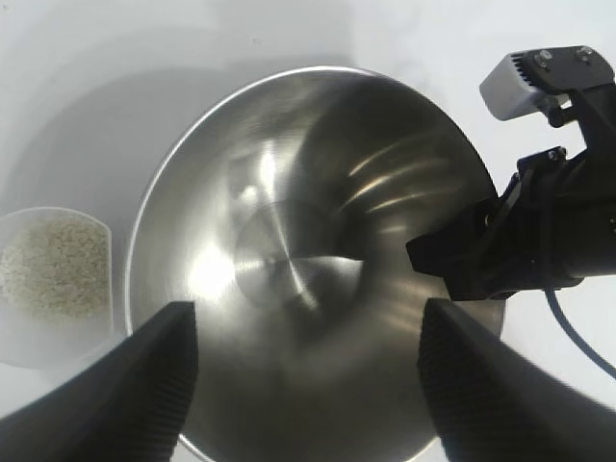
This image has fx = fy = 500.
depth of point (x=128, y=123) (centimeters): 30.3
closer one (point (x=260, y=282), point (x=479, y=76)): point (x=260, y=282)
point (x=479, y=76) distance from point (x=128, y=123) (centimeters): 27.3
